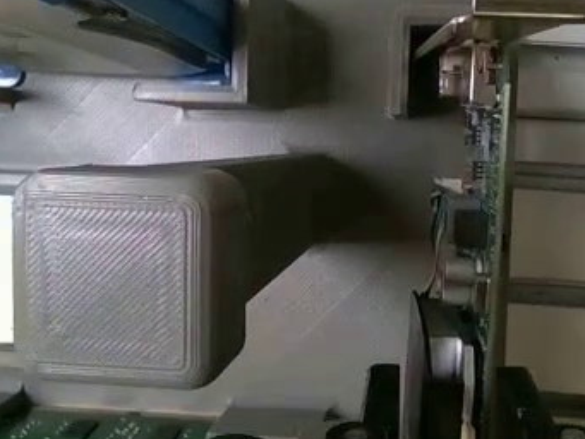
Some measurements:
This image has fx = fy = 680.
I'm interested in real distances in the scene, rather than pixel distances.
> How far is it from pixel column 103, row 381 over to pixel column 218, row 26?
11.3 cm
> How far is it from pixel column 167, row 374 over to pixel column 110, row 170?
2.9 cm
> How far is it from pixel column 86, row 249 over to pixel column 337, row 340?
15.1 cm
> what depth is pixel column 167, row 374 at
Looks like 9.3 cm.
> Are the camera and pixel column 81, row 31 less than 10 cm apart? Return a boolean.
False
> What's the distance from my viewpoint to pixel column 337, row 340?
Roughly 23.2 cm from the viewpoint.
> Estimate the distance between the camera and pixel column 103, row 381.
Around 9.5 cm.
